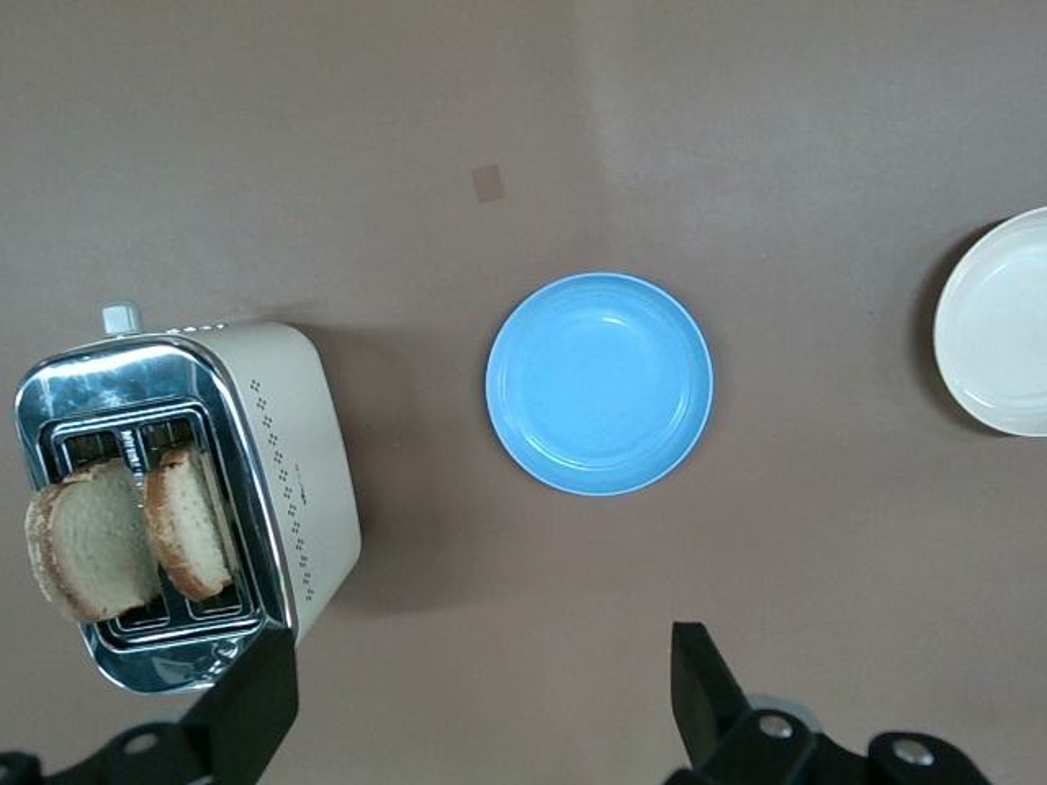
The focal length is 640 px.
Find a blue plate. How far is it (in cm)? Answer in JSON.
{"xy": [597, 367], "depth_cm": 57.1}
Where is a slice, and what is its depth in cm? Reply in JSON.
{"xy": [92, 556], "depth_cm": 40.5}
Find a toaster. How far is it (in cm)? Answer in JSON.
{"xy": [241, 391], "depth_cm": 42.0}
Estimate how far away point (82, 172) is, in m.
0.561
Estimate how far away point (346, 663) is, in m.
0.636
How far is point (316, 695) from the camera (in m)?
0.644
